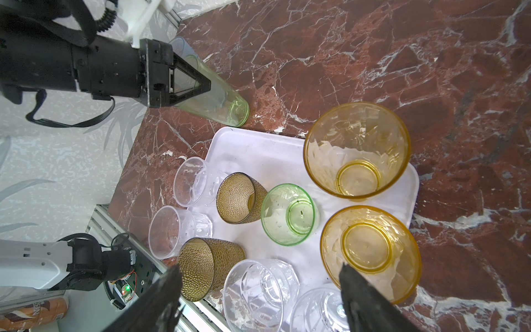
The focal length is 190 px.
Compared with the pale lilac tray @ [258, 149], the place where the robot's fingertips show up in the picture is lower.
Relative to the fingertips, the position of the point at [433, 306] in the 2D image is lower.
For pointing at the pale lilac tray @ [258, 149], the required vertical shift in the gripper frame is down.
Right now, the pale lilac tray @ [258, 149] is 300 mm from the gripper tips.
